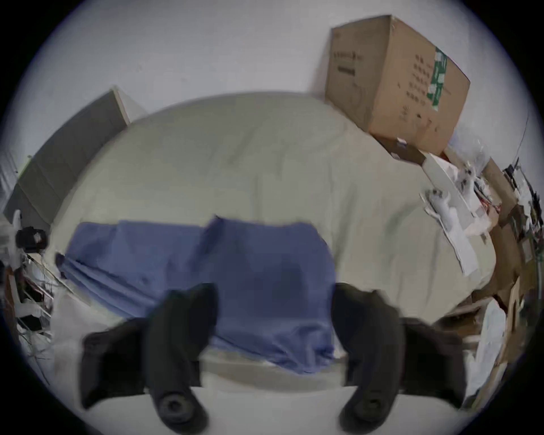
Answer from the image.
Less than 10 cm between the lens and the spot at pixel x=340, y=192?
no
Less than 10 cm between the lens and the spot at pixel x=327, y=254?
no
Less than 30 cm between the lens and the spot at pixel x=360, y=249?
yes
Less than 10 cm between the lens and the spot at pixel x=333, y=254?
no
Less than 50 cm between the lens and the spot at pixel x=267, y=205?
yes
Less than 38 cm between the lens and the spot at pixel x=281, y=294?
yes
